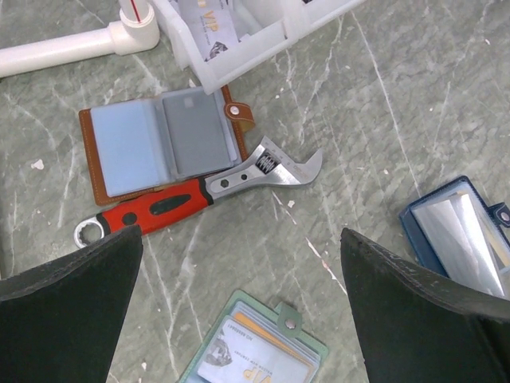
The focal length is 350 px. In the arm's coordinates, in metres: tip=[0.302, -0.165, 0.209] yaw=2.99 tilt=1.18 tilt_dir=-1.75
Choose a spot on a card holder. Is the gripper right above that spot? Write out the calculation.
Card holder: at (164, 140)
Going straight down, the gripper lands at: (233, 268)
Gap right in the picture ≈ -0.074 m
Gap up in the picture ≈ 0.125 m
Picture right, in the arm's axes = (cos(yaw), sin(yaw)) = (cos(2.99), sin(2.99)) = (-0.989, 0.151)
Picture up, in the arm's axes = (-sin(yaw), cos(yaw)) = (-0.151, -0.989)
Move = gap right × picture right + gap up × picture up = -0.074 × (-0.989, 0.151) + 0.125 × (-0.151, -0.989) = (0.054, -0.135) m
New position = tip + move = (0.302, -0.165) + (0.054, -0.135) = (0.356, -0.300) m
Distance to move = √(0.054² + (-0.135)²) = 0.145 m
Lined up (within 0.02 m)? 0.145 ≥ 0.02, so no
